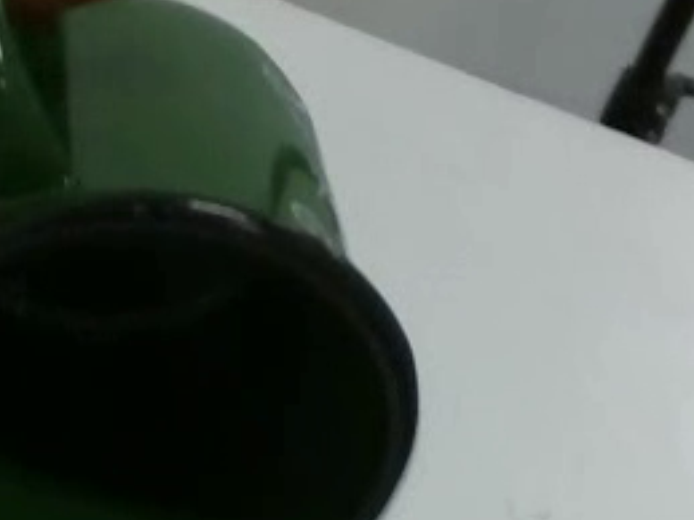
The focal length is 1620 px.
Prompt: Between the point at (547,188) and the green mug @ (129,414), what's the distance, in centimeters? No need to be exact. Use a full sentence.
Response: The real-world distance between the point at (547,188) and the green mug @ (129,414) is approximately 41 centimeters.

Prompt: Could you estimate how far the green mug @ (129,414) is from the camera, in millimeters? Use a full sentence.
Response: Measured from the camera, the green mug @ (129,414) is 303 millimeters away.

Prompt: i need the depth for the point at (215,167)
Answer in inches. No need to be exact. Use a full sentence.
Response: Measured from the camera, the point at (215,167) is 9 inches away.

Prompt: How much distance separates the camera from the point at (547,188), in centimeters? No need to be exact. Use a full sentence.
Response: Relative to the camera, the point at (547,188) sits at a depth of 69 centimeters.

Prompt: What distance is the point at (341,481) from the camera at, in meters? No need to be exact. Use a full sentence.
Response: The distance from the camera to the point at (341,481) is 0.27 meters.

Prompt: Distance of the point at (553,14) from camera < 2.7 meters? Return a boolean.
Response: True

